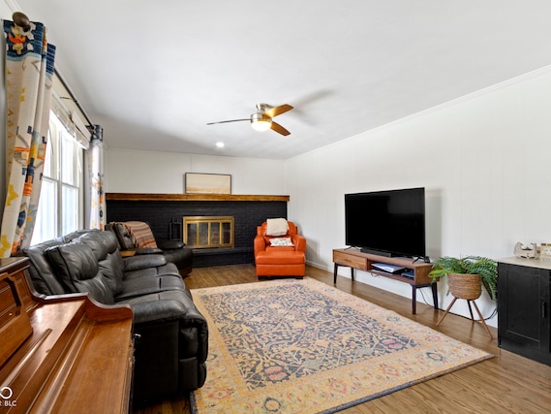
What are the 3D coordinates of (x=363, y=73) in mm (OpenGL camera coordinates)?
(770, 1165, -2554)

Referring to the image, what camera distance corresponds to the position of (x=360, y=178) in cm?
455

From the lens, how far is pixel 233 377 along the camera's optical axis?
202cm

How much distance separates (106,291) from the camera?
209 centimetres

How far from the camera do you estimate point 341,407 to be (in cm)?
170

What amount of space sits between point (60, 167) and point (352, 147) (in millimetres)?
3852

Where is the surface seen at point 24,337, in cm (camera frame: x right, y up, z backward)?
(-71, -37, -86)

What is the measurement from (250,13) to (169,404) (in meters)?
2.40

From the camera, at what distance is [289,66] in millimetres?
2435

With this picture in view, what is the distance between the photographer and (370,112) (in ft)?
11.8

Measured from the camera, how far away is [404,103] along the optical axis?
327 cm

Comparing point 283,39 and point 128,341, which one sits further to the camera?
point 283,39

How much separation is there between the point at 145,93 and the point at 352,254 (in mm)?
3143

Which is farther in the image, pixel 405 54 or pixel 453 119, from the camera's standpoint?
pixel 453 119

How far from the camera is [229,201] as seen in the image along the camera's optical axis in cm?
623

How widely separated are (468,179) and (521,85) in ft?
3.13

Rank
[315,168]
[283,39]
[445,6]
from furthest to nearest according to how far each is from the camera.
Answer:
[315,168]
[283,39]
[445,6]

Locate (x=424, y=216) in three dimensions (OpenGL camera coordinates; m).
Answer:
(1.66, -0.11, -3.25)

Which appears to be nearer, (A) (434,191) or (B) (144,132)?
(A) (434,191)

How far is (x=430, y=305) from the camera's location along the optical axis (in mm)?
3450

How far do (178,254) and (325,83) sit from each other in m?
3.48

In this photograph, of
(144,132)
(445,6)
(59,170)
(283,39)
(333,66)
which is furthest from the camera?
(144,132)

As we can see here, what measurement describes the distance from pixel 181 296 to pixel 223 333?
740 mm
